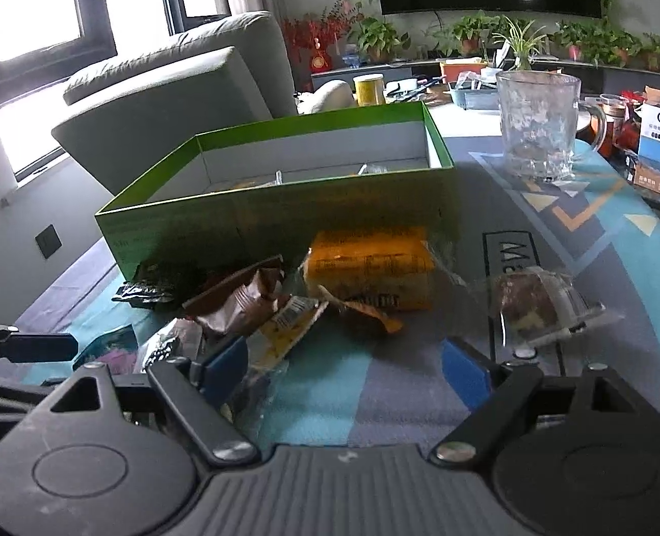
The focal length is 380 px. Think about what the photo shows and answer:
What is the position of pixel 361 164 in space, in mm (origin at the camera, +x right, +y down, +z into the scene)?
(35, -115, 410)

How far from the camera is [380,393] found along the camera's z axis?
0.556 feet

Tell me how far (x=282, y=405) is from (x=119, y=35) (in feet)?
6.051

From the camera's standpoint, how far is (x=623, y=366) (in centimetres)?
14.2

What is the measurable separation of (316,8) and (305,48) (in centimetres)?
31.1

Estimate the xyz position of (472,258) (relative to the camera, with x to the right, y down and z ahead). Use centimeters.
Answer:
(9.5, -0.6, 24.2)

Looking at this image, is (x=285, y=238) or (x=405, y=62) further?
(x=405, y=62)

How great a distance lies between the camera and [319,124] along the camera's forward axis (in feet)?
1.289

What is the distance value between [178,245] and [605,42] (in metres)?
2.721

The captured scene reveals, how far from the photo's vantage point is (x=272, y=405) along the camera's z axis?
0.570ft

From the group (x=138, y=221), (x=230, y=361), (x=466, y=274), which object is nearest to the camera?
(x=230, y=361)

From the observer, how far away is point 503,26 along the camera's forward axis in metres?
1.845

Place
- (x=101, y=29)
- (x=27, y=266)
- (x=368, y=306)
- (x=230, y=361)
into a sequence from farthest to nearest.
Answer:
(x=101, y=29) > (x=27, y=266) > (x=368, y=306) > (x=230, y=361)

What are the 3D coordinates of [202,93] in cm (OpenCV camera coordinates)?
(-23.2, -30.9, 60.1)

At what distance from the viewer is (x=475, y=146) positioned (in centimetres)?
41.4

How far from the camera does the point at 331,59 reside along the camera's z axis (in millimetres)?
2308

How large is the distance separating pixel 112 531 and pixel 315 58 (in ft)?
8.756

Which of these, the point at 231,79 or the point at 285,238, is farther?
the point at 231,79

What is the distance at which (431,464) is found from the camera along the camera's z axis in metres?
0.054

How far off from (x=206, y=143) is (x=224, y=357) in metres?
0.371

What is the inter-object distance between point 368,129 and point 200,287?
24.9cm

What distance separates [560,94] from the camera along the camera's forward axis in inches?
10.10

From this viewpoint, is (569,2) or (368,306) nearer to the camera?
(368,306)
